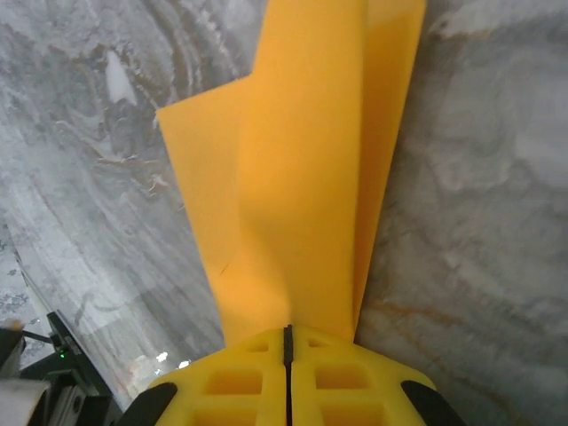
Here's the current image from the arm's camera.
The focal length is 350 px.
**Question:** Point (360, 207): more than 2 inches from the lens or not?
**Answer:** Yes.

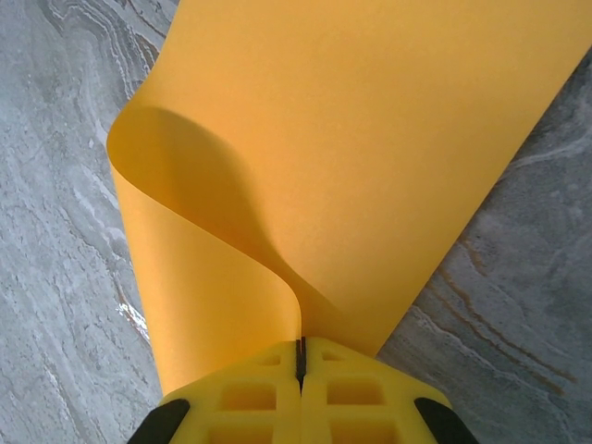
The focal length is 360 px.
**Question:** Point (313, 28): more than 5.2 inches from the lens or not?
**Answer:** No.

